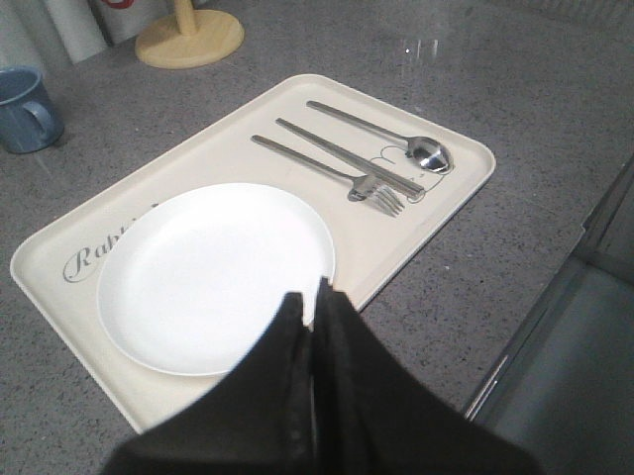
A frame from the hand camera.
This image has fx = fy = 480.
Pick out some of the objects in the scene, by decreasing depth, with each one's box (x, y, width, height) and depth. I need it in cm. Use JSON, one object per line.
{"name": "wooden paper towel holder", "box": [136, 0, 109, 69], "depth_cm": 69.3}
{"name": "blue mug", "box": [0, 66, 64, 87], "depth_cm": 51.7}
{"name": "silver spoon", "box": [306, 101, 147, 73], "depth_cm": 47.3}
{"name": "silver fork", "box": [252, 135, 152, 82], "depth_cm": 43.8}
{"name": "beige tray", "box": [11, 75, 484, 356], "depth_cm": 41.9}
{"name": "white plate", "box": [97, 183, 238, 193], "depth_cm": 39.5}

